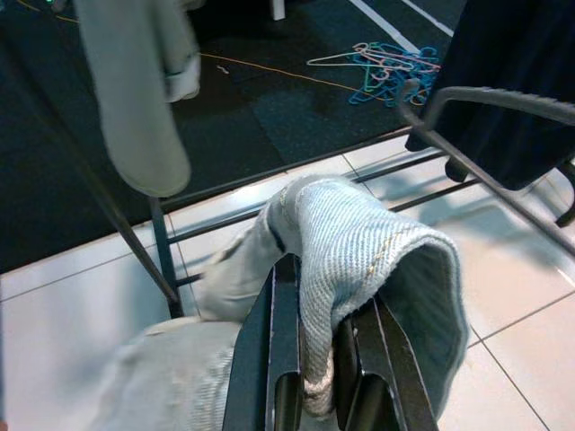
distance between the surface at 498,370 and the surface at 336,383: 87.2cm
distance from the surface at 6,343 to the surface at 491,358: 109.3cm
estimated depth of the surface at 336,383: 7.3cm
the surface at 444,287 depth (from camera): 8.4cm
